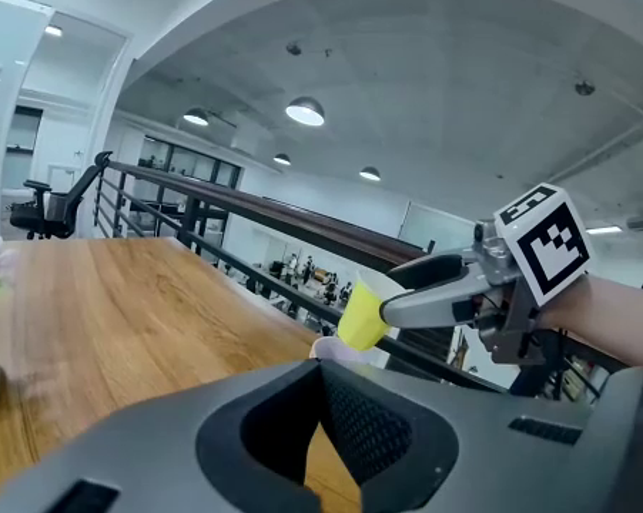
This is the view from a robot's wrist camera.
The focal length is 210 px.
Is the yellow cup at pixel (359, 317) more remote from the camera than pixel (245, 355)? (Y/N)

N

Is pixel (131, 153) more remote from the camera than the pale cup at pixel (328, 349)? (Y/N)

Y

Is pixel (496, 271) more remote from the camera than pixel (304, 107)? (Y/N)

N

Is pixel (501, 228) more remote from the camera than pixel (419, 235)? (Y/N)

N

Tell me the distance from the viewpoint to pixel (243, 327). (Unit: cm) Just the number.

38.4

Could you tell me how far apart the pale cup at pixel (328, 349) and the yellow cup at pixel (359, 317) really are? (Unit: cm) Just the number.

10.2

